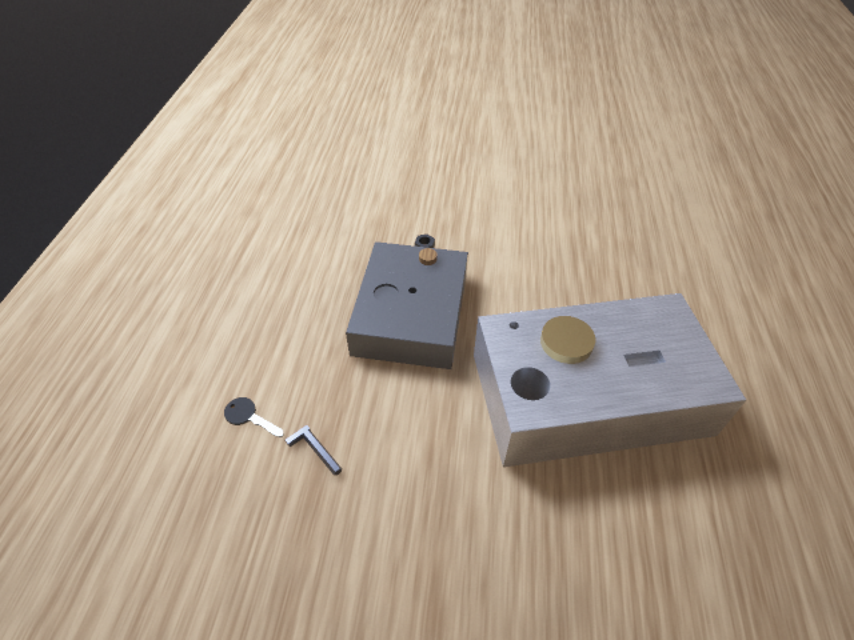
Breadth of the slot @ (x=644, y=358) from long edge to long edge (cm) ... 1.2 cm
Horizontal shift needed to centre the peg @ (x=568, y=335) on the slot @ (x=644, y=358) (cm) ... 6.0 cm
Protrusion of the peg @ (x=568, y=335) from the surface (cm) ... 0.9 cm
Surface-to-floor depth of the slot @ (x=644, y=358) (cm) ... 0.7 cm
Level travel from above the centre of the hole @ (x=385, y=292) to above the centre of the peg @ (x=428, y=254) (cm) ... 5.8 cm
